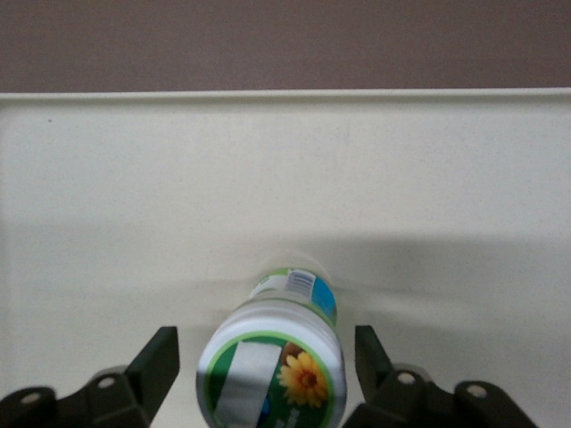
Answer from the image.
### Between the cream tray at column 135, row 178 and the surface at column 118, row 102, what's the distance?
In the real scene, the cream tray at column 135, row 178 and the surface at column 118, row 102 are separated by 4.6cm, point to point.

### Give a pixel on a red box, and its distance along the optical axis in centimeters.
I'd need a view that shows the red box, and this one doesn't.

